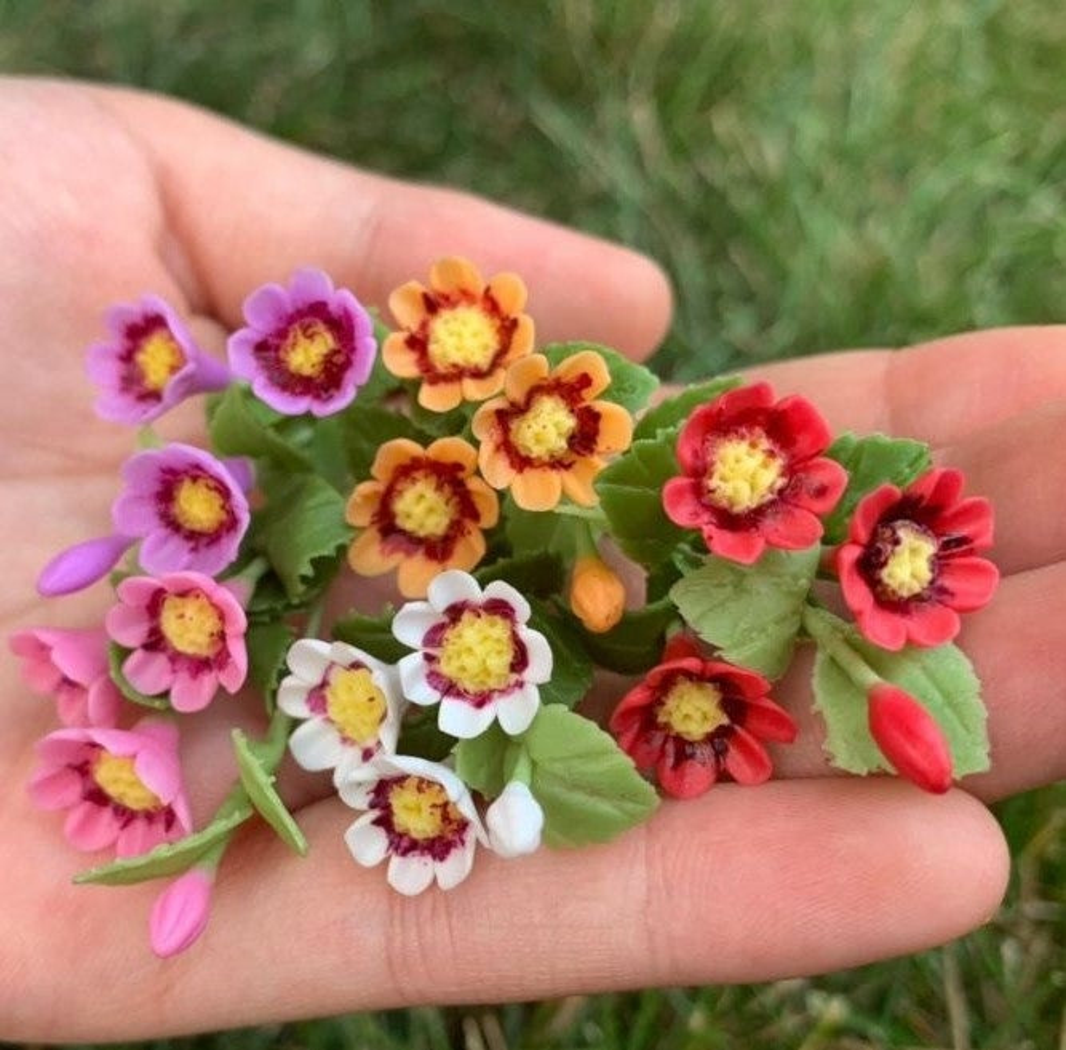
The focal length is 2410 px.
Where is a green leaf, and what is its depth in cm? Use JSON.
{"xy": [911, 676], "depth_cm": 19.8}
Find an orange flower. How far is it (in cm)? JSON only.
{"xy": [421, 513], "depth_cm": 20.6}
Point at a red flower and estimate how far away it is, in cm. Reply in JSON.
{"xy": [755, 473], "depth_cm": 19.4}
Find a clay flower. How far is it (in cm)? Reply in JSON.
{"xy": [700, 723], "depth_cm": 20.3}
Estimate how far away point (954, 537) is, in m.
0.20
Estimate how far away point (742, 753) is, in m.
0.20
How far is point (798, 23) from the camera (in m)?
0.31
